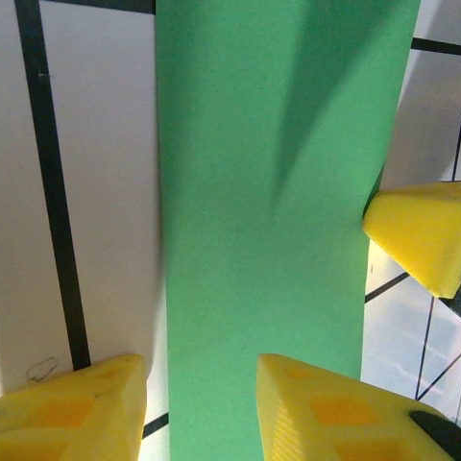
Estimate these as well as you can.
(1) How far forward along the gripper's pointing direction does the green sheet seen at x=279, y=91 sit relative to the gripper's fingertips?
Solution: About 1.5in.
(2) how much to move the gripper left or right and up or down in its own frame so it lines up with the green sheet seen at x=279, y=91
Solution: 0.8in right, 2.4in up.
